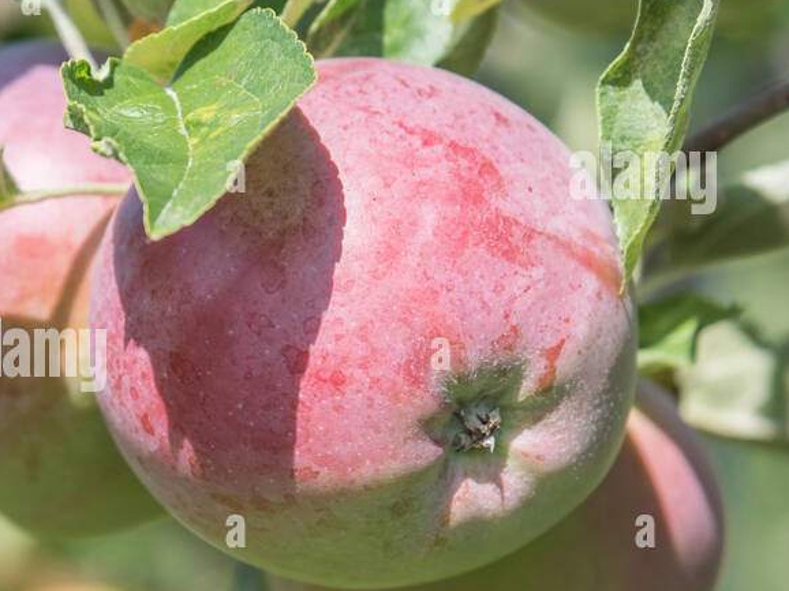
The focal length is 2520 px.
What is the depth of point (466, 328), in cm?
34.7
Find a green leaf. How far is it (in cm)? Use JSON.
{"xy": [655, 77], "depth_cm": 34.3}
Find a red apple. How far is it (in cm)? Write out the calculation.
Location: (374, 337)
Edge pixels: (134, 470), (602, 209)
Size in pixels = sqrt((602 - 134)^2 + (470 - 209)^2) = 536 px
True size: about 7.5 cm
Depth = focal length * true size / size in pixels = 2520 * 7.5 / 536 = 35.3 cm
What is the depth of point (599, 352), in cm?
35.5
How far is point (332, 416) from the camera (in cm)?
34.7
